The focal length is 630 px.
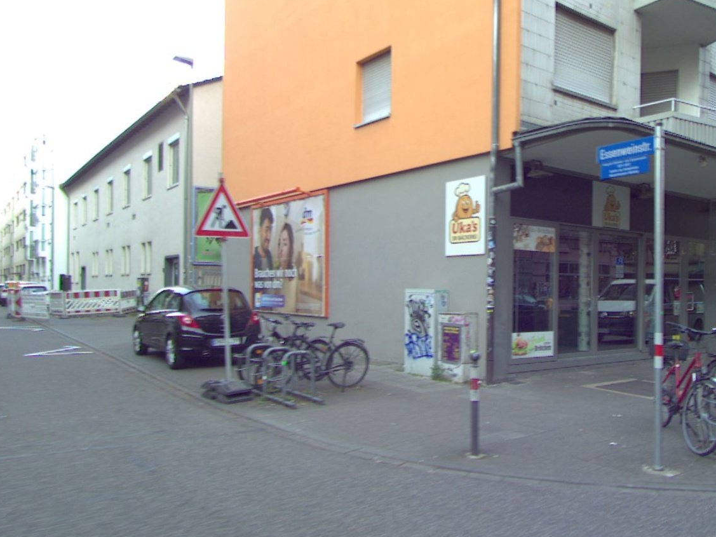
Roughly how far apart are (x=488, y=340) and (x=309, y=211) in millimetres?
6015

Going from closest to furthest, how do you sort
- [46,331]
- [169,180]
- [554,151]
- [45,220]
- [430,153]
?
[554,151] < [430,153] < [46,331] < [169,180] < [45,220]

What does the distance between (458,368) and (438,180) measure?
10.4ft

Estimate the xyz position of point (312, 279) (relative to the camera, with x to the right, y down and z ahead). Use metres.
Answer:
(-1.01, 0.25, 14.23)

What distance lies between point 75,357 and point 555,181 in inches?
383

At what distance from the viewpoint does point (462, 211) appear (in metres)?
10.3

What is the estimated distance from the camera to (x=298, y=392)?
878cm

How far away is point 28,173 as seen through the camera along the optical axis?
59.2 m

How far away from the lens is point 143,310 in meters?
13.3

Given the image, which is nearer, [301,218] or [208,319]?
[208,319]

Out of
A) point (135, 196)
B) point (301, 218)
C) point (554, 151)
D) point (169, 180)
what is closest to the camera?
point (554, 151)

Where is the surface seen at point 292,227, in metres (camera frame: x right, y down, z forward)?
(-1.53, -0.93, 14.95)

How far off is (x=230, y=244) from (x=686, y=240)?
11691 millimetres

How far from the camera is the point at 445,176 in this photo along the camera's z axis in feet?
35.2

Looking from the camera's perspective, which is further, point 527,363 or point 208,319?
point 208,319

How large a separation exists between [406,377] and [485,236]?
249 cm

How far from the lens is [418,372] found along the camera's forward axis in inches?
412

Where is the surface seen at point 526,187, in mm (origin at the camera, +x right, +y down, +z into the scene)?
(2725, -1260, 10130)

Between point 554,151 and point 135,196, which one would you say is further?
point 135,196

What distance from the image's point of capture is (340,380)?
30.1ft

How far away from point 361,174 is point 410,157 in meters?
1.52

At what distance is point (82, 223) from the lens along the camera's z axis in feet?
141

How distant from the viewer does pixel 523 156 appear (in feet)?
33.0
